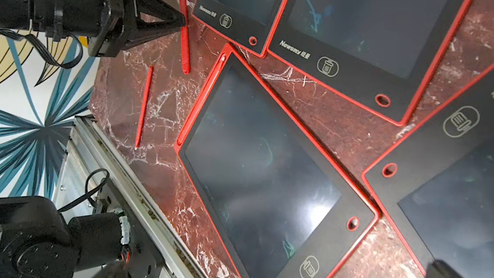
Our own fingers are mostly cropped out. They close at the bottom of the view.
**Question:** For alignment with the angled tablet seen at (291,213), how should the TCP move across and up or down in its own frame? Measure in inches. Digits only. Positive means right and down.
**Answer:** 0.5, 4.0

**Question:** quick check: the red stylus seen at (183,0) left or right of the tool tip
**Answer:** left

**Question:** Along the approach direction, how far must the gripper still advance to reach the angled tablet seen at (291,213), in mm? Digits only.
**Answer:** 127

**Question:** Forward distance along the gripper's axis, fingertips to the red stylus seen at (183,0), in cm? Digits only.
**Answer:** 35.5

